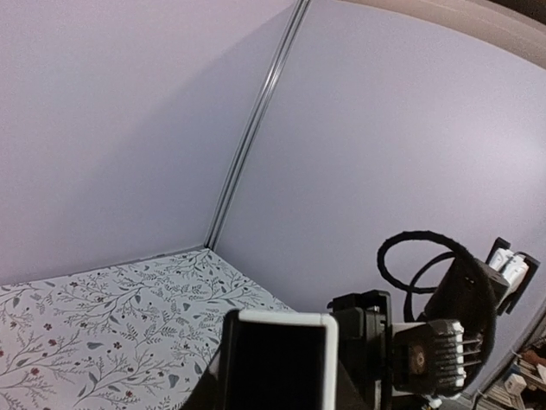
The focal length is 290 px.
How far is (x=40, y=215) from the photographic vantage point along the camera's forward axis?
0.47 metres

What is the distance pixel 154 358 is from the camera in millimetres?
473

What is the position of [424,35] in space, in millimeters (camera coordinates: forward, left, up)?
(655, -424, 473)

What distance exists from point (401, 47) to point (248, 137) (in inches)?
21.57

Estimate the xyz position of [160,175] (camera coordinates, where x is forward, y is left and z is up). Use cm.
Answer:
(71.4, 28.8, 7.6)

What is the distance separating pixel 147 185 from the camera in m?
0.69

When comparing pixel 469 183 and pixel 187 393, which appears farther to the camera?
pixel 469 183

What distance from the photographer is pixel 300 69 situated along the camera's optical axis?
84.7 cm

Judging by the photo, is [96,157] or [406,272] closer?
[96,157]

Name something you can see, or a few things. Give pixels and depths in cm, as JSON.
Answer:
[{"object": "remote control", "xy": [282, 361], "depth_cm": 6.4}]

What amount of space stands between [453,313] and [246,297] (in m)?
0.66

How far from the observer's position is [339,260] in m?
0.82

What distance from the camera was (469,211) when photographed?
2.092 feet

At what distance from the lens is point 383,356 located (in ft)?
0.56

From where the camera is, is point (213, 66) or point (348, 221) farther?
point (348, 221)

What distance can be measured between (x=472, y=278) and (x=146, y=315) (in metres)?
0.61

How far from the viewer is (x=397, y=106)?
28.13 inches

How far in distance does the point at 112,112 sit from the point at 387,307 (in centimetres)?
58.9
